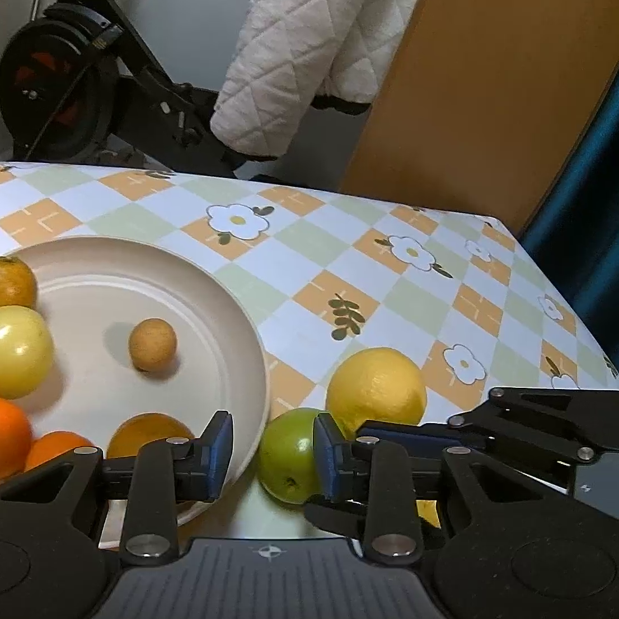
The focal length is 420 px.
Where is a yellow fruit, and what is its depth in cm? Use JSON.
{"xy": [378, 383], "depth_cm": 21.0}
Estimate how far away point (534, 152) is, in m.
0.51
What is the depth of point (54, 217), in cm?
30.4
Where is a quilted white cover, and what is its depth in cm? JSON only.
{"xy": [328, 16], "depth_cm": 55.2}
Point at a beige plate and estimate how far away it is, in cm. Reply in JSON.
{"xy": [98, 286], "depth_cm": 25.7}
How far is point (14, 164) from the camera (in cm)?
34.7
